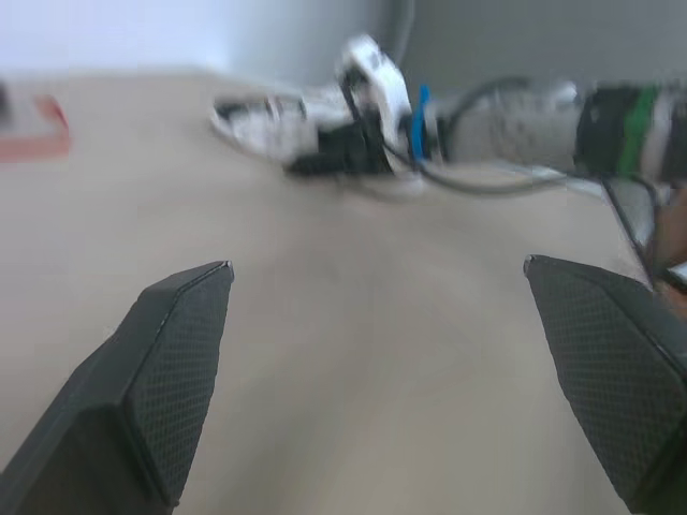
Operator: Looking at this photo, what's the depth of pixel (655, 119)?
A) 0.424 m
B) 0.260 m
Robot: B
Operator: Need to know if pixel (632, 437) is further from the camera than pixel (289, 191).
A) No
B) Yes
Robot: A
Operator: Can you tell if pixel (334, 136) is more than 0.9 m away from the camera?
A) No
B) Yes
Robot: A
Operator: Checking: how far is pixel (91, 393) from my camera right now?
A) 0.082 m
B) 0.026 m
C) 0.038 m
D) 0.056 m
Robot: D
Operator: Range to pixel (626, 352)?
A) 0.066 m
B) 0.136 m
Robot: A
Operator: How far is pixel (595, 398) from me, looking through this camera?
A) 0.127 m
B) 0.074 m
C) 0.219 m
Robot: B
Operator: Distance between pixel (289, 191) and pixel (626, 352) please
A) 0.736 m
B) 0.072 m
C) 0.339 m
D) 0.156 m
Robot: C
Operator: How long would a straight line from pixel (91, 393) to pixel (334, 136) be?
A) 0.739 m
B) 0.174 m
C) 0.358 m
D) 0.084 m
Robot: C
